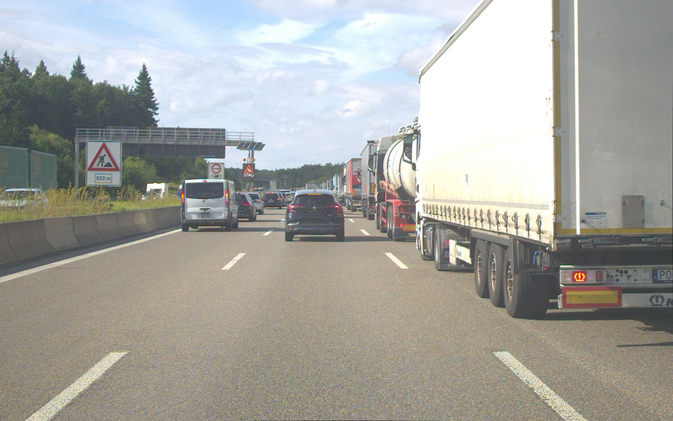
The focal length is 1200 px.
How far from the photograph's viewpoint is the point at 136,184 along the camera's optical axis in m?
42.7

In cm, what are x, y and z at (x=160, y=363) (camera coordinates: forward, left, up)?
(1060, 154, -138)

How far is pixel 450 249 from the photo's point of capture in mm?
21760

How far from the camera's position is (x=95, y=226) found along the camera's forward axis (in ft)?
114

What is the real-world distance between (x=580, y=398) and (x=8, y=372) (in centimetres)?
473

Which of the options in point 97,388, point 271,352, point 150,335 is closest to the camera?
point 97,388

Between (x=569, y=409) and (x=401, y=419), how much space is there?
126 centimetres

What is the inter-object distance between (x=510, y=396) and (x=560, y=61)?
3.54 meters

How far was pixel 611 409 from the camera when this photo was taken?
8481 millimetres

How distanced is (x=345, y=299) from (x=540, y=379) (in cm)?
724

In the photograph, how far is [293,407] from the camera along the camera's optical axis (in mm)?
8462

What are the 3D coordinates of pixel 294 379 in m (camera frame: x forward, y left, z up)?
(9.60, 0.31, -1.38)

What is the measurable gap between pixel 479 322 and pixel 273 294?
4.59 m

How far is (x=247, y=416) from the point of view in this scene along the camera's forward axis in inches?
320

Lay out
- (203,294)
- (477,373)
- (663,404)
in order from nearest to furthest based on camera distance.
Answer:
(663,404)
(477,373)
(203,294)

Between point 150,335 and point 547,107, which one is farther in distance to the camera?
point 150,335

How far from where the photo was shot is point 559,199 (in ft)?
37.0

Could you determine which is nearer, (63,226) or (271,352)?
(271,352)

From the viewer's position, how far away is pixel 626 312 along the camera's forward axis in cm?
1143

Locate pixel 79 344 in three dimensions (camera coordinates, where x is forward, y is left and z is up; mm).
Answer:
(11817, 2511, -1353)

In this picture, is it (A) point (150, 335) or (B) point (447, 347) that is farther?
(A) point (150, 335)

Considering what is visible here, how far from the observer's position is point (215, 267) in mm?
23673

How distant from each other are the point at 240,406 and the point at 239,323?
528cm
